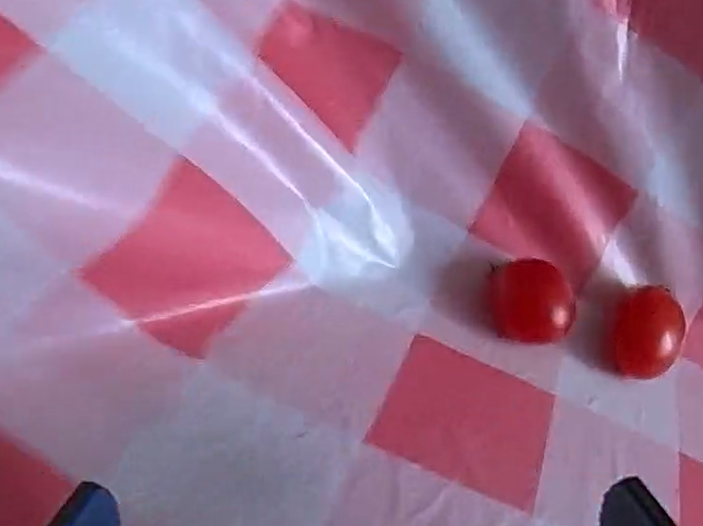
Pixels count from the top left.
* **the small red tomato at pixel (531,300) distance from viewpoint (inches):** 8.2
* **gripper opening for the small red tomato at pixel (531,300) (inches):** 1.3
